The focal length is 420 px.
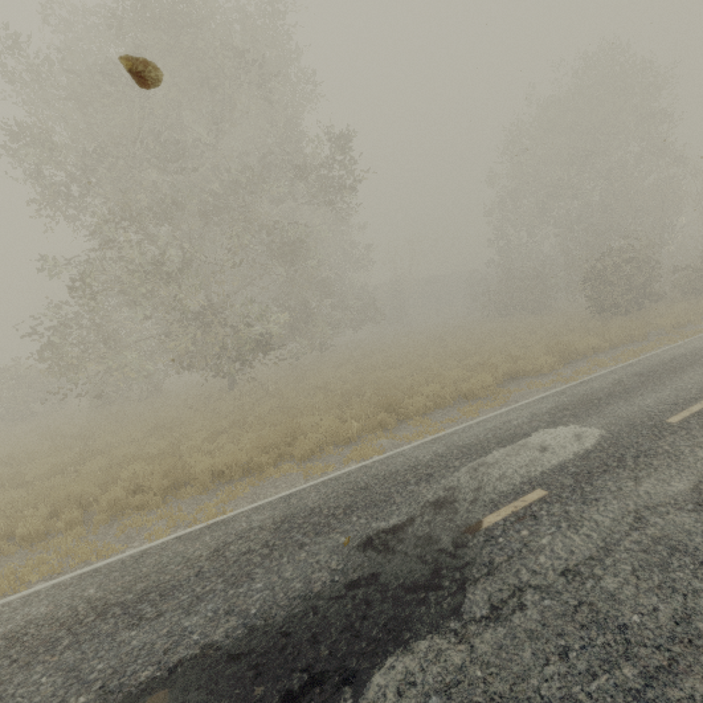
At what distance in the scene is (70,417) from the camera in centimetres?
2351

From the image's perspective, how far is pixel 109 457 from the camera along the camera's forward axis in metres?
13.0

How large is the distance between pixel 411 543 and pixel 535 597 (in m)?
1.69

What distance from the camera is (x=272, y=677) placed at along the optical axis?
394 cm

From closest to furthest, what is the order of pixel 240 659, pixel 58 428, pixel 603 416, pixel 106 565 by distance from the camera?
1. pixel 240 659
2. pixel 106 565
3. pixel 603 416
4. pixel 58 428

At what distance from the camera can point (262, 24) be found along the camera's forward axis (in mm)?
18129

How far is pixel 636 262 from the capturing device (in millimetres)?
23030

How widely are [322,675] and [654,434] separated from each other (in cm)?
658

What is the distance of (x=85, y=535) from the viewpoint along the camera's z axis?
848 cm

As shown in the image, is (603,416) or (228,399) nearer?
(603,416)

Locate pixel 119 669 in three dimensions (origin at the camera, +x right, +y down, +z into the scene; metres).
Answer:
(-2.26, 3.12, 4.47)

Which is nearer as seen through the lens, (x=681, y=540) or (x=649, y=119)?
(x=681, y=540)

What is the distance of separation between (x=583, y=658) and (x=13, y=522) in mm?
10344

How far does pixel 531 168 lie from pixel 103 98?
88.9 ft

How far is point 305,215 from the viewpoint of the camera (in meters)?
30.5

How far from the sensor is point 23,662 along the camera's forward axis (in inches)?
193

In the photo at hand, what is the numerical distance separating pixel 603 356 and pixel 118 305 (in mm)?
21205

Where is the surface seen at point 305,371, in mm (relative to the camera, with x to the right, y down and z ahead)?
(-2412, 1035, 23135)

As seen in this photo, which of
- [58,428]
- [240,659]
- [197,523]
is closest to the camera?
[240,659]

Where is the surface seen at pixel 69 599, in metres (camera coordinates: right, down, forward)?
(-3.72, 3.28, 6.05)

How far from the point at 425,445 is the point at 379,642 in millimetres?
5297

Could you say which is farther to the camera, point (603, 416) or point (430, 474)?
point (603, 416)

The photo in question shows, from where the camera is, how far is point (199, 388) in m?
25.1
